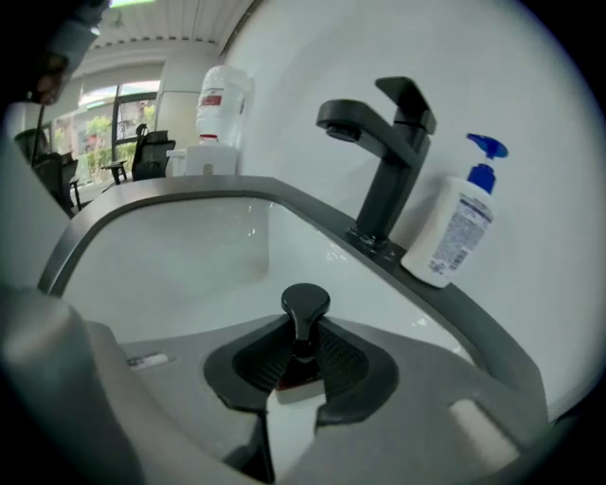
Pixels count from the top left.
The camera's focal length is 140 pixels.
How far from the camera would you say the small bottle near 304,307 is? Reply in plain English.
The distance between the lens and the small bottle near 304,307 is 102mm.
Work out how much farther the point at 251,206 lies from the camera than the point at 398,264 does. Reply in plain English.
The point at 251,206 is more remote from the camera than the point at 398,264 by 112mm.
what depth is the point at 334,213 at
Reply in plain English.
The point at 334,213 has a depth from the camera of 267mm.
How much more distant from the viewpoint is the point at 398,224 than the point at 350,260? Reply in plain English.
Along the optical axis, the point at 398,224 is offset behind the point at 350,260 by 42mm.
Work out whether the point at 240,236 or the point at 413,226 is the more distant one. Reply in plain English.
Depth comparison of the point at 240,236 and the point at 413,226: the farther is the point at 240,236.
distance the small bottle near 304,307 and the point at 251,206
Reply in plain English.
The distance separating the small bottle near 304,307 and the point at 251,206 is roughly 231mm.
